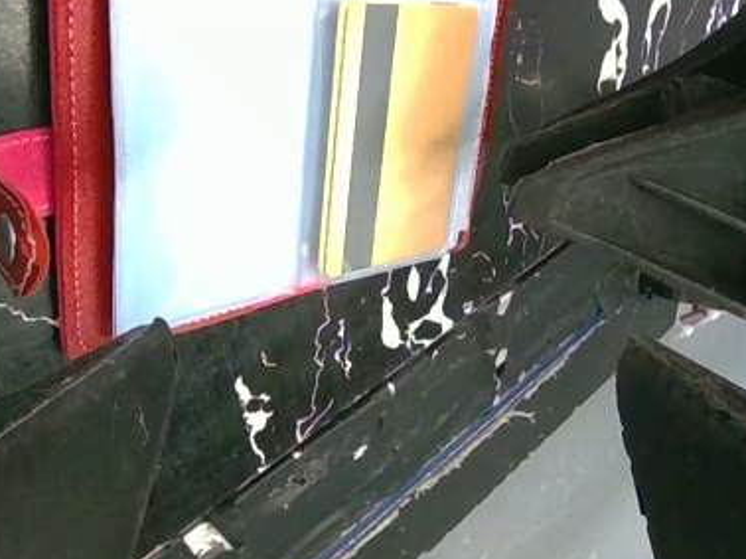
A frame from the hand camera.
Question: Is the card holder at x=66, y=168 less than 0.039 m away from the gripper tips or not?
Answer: nope

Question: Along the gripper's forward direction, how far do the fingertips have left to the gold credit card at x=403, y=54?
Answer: 113 mm

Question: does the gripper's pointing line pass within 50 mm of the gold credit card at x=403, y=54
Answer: yep

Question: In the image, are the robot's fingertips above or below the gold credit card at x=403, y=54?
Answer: below

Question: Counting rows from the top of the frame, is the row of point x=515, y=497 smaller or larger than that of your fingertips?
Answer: larger

